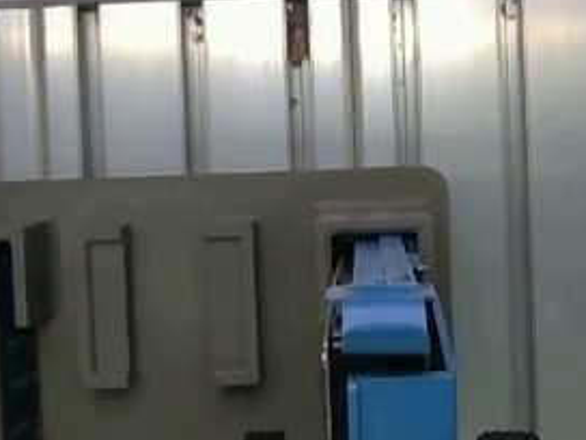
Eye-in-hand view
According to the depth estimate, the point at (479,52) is 31.5 centimetres from the camera.
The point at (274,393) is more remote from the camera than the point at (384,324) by 16.3 centimetres.
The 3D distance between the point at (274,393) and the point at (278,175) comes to 8.1 centimetres.
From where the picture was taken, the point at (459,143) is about 31.9 centimetres away.
